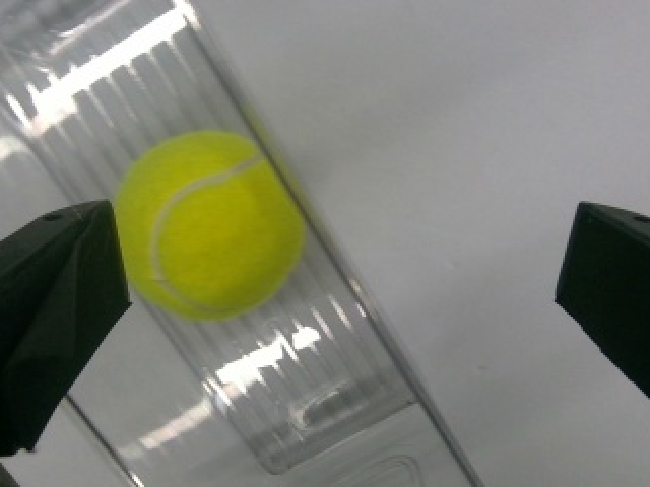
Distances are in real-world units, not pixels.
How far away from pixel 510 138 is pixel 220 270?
13.8 cm

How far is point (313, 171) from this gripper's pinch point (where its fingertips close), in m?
0.093

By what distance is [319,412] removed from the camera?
22.1cm

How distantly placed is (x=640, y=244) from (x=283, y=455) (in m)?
0.203

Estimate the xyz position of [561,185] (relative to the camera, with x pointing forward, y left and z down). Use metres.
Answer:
(0.200, -0.108, -0.026)

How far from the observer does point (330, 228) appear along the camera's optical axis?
0.662 ft

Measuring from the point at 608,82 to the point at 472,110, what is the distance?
6.0cm

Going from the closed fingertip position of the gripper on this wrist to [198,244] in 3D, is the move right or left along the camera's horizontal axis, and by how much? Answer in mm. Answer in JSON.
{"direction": "left", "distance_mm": 49}

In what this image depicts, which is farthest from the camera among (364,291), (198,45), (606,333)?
(364,291)

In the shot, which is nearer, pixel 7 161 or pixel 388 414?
pixel 7 161

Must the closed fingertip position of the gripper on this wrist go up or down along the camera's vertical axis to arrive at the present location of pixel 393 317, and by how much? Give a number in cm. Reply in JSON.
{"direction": "down", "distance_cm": 4.0}

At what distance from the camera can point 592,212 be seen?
0.272ft

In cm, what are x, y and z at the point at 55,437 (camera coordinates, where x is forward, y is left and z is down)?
(22.1, 13.7, 9.8)

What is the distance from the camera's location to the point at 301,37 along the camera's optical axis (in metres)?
0.184

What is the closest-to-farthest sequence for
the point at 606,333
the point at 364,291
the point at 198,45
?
1. the point at 606,333
2. the point at 198,45
3. the point at 364,291

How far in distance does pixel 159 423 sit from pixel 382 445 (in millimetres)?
114

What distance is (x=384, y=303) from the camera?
0.689ft

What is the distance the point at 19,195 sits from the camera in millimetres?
196

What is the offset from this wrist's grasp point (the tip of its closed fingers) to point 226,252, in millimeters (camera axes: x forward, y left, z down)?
(48, 39, 8)

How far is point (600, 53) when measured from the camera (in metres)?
0.188

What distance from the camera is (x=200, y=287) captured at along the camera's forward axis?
6.22 inches

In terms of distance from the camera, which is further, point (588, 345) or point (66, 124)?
point (588, 345)

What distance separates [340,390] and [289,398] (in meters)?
0.026

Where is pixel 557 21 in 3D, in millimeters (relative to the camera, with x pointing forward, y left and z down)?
(185, -98, -94)

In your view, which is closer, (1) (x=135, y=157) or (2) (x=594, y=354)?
(1) (x=135, y=157)

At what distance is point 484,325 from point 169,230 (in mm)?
151

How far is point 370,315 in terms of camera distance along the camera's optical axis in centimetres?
21.1
